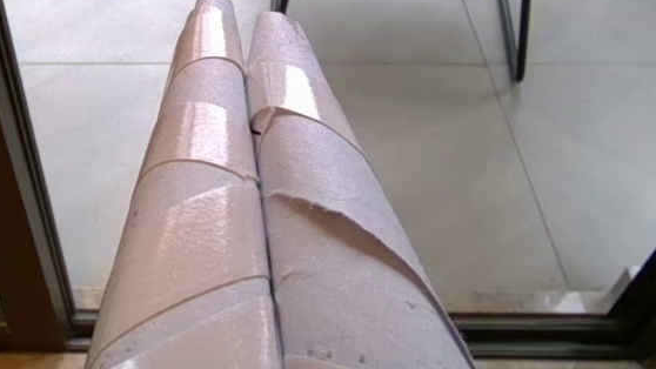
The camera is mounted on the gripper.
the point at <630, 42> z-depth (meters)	1.98
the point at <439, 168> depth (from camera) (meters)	1.66
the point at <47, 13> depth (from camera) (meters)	1.82
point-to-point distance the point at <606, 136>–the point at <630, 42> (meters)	0.34
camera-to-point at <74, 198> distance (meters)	1.50
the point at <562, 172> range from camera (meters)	1.70
